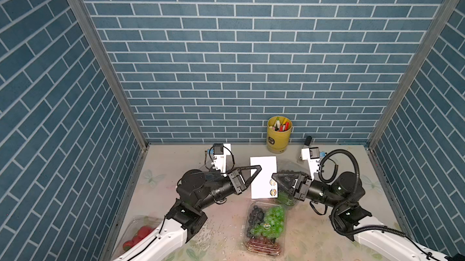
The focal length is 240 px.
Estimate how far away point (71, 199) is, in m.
0.757
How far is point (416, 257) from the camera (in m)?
0.470
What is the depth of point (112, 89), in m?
0.993
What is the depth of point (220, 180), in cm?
63.2
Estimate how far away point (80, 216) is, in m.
0.802
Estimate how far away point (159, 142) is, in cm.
126.9
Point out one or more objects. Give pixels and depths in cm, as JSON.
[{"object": "yellow pen cup", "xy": [278, 131], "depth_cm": 109.4}, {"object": "clear box of mixed grapes", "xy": [265, 222], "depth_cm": 87.2}]
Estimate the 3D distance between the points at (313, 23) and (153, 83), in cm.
66.6
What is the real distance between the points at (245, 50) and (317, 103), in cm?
40.1
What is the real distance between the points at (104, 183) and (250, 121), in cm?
67.9
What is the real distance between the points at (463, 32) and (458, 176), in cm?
45.5
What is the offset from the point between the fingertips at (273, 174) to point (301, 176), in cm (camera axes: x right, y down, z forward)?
7.4, 0.2, -3.1
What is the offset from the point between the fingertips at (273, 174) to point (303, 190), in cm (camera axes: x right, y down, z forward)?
7.3, 3.8, -5.7
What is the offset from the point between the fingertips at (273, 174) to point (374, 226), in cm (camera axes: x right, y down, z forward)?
22.6, 11.6, -12.0
